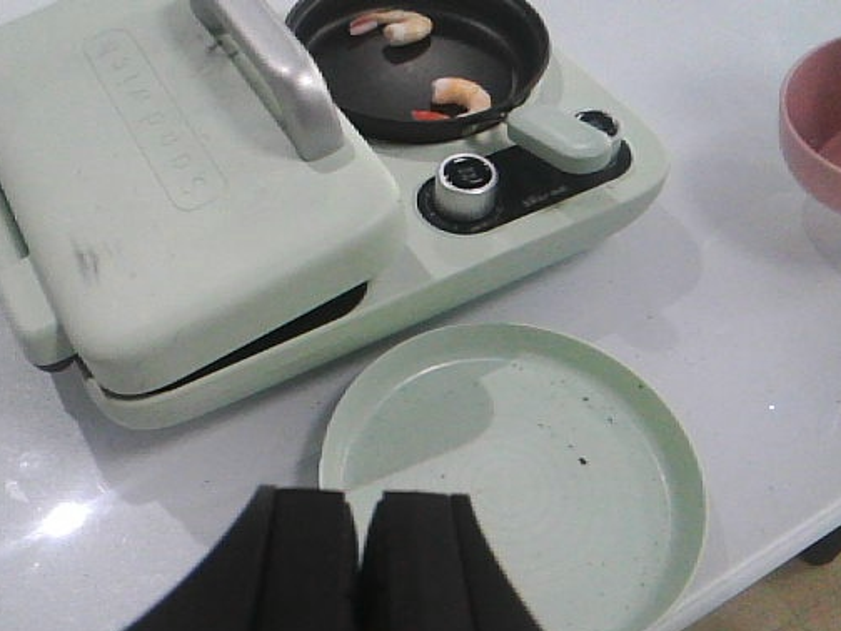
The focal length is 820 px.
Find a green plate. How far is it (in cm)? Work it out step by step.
Position in the image: (573, 459)
Edge pixels: (366, 369), (691, 572)
Size in pixels = √((691 - 366)² + (572 - 369)²) = 383 px
True size ≈ 18.3 cm
Distance from the camera = focal length · true size / size in pixels = 820 · 18.3 / 383 = 39.2 cm
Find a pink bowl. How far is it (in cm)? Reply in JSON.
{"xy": [840, 92], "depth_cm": 54.7}
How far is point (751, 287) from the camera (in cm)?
49.5
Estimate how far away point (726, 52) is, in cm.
63.4
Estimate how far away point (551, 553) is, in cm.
38.9
